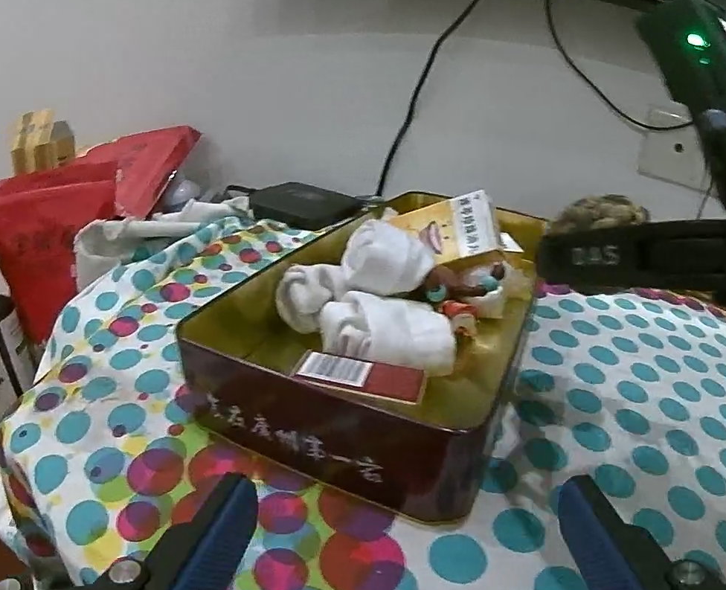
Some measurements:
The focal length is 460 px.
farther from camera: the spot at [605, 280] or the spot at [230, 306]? The spot at [230, 306]
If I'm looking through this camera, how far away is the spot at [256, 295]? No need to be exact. 27 cm
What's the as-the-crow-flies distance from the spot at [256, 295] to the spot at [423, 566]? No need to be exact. 18 cm
